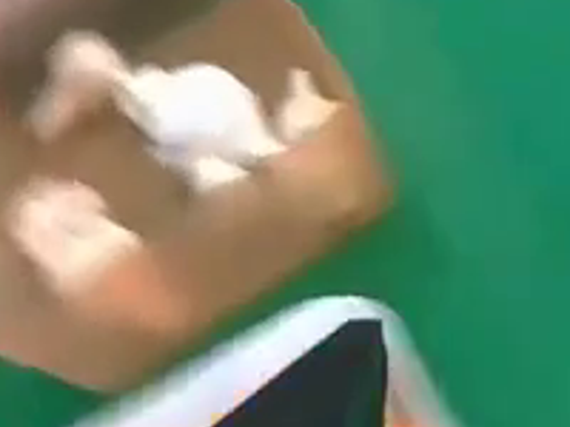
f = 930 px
Prompt: Can you tell how far the surface at <7, 234> is from the camera?
A: 48 centimetres
B: 87 centimetres
Response: A

Prompt: I'd like to know the distance between the surface at <41, 1> and the surface at <149, 189>.
A: 7 centimetres
B: 15 centimetres
Response: B

Prompt: Need depth of the surface at <229, 251> from the camera.
A: 173 centimetres
B: 65 centimetres
C: 106 centimetres
D: 40 centimetres
Response: D

